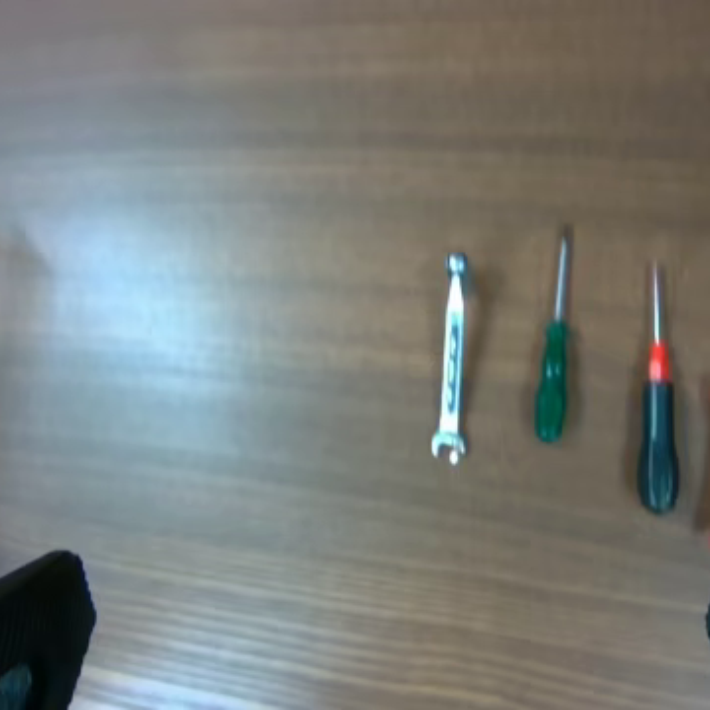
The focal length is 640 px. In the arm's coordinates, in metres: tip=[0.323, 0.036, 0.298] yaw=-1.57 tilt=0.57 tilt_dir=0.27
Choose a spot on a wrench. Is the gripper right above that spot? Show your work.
Wrench: at (446, 440)
Spot straight below the gripper: (484, 467)
Offset right in the picture ≈ -0.023 m
Offset up in the picture ≈ 0.016 m
Picture right, in the arm's axes = (cos(yaw), sin(yaw)) = (cos(-1.57), sin(-1.57)) = (0.001, -1.000)
Picture up, in the arm's axes = (-sin(yaw), cos(yaw)) = (1.000, 0.001)
Move = offset right * picture right + offset up * picture up = -0.023 * (0.001, -1.000) + 0.016 * (1.000, 0.001) = (0.016, 0.023) m
Target = tip + move = (0.323, 0.036) + (0.016, 0.023) = (0.339, 0.059) m
Distance to move = sqrt(0.016^2 + 0.023^2) = 0.028 m
Lined up (within 0.02 m)? 0.028 >= 0.02, so no
